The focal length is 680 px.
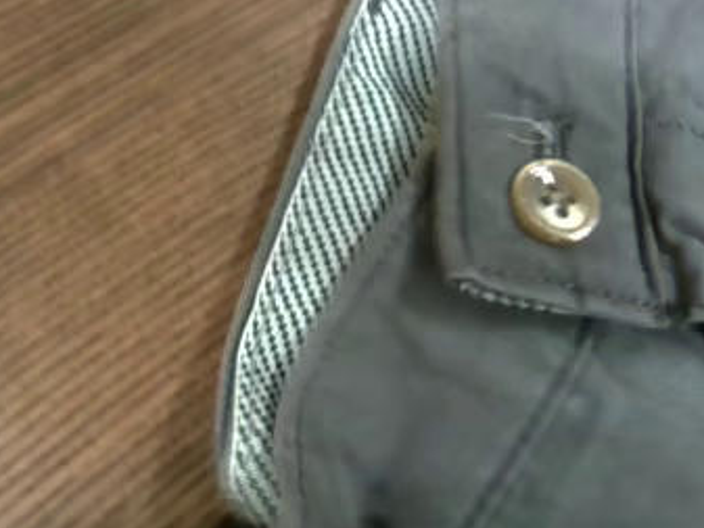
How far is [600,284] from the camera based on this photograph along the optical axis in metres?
0.12

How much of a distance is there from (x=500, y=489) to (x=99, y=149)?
0.09 meters

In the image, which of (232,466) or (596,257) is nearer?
(232,466)

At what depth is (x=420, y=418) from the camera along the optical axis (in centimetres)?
10.9

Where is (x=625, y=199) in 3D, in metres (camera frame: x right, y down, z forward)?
(0.051, -0.012, 0.131)

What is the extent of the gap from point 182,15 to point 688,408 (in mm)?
115

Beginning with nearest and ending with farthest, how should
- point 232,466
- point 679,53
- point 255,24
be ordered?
point 232,466 → point 255,24 → point 679,53

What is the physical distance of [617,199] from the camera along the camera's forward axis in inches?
5.14

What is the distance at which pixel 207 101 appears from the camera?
0.11 meters

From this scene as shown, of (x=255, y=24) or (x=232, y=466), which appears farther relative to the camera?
(x=255, y=24)

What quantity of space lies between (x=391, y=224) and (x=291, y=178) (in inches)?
0.74

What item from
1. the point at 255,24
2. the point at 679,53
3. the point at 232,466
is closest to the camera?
the point at 232,466

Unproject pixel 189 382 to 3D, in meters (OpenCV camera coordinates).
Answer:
(-0.025, 0.018, 0.102)

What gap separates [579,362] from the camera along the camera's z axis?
0.403 ft

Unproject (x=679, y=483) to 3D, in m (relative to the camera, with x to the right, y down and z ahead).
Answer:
(0.059, 0.040, 0.124)

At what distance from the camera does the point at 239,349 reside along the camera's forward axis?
10.0cm

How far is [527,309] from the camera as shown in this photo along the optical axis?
122 mm

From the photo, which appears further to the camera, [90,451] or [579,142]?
[579,142]

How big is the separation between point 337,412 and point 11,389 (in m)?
0.05

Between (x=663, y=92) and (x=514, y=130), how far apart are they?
37mm

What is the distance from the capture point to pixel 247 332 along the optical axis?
0.330ft

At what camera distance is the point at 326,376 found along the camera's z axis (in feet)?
0.34

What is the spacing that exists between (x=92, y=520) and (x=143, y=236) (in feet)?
0.14
